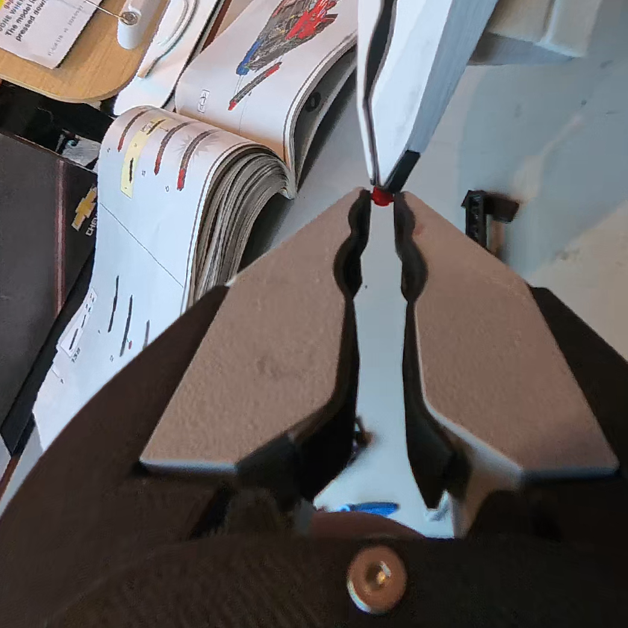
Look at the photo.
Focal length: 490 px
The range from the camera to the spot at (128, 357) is 344 millimeters.
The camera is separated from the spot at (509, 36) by 112 millimeters.
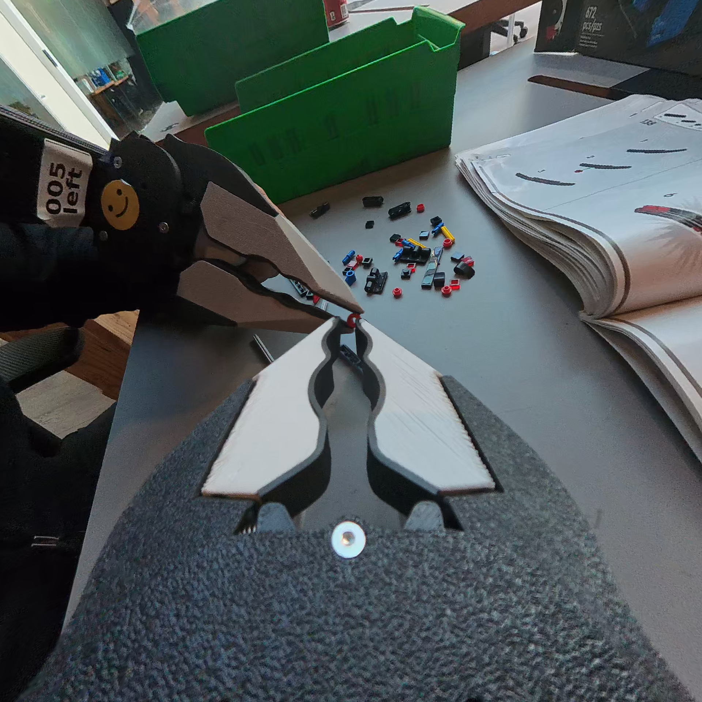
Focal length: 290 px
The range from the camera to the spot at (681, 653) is 104 millimeters.
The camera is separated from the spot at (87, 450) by 370 millimeters.
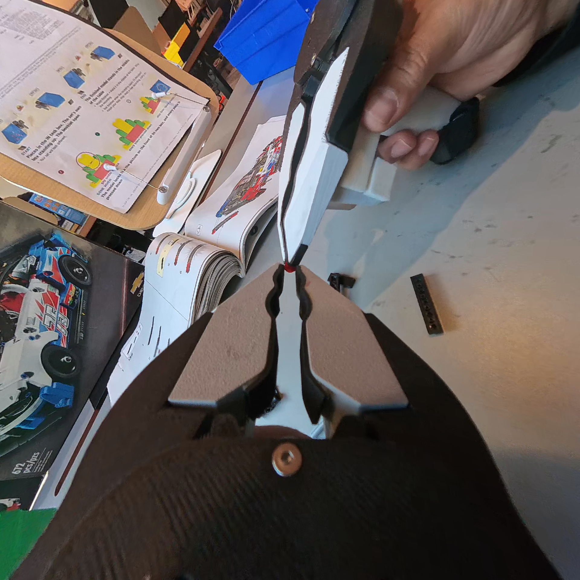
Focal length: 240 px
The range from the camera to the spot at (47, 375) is 388 millimeters.
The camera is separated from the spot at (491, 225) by 152 millimeters.
